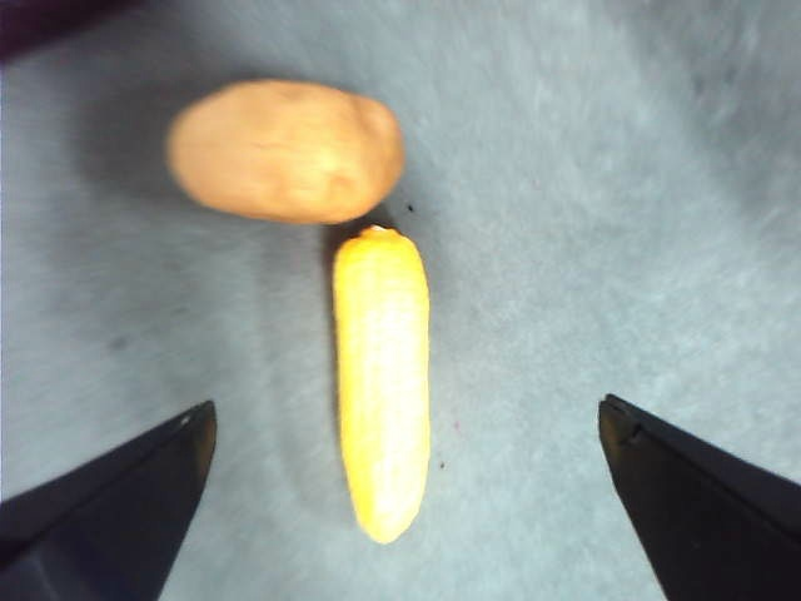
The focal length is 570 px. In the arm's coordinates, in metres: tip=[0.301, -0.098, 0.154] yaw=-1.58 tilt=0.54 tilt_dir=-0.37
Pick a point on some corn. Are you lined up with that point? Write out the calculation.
Corn: at (382, 377)
Where the gripper would land: (357, 402)
Gap right in the picture ≈ 0.010 m
Gap up in the picture ≈ 0.011 m
Picture right, in the arm's axes = (cos(yaw), sin(yaw)) = (cos(-1.58), sin(-1.58)) = (-0.009, -1.000)
Picture up, in the arm's axes = (-sin(yaw), cos(yaw)) = (1.000, -0.009)
Move = gap right · picture right + gap up · picture up = 0.010 · (-0.009, -1.000) + 0.011 · (1.000, -0.009) = (0.011, -0.010) m
Goal = tip + move = (0.301, -0.098) + (0.011, -0.010) = (0.312, -0.108) m
Distance to move = √(0.011² + (-0.010)²) = 0.015 m
Lined up (within 0.02 m)? 0.015 < 0.02, so yes
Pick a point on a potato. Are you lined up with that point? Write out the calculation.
Potato: at (285, 150)
Where the gripper would land: (357, 402)
Gap right in the picture ≈ -0.031 m
Gap up in the picture ≈ 0.098 m
Picture right, in the arm's axes = (cos(yaw), sin(yaw)) = (cos(-1.58), sin(-1.58)) = (-0.009, -1.000)
Picture up, in the arm's axes = (-sin(yaw), cos(yaw)) = (1.000, -0.009)
Move = gap right · picture right + gap up · picture up = -0.031 · (-0.009, -1.000) + 0.098 · (1.000, -0.009) = (0.098, 0.030) m
Goal = tip + move = (0.301, -0.098) + (0.098, 0.030) = (0.399, -0.068) m
Distance to move = √(0.098² + 0.030²) = 0.102 m
Lined up (within 0.02 m)? 0.102 ≥ 0.02, so no
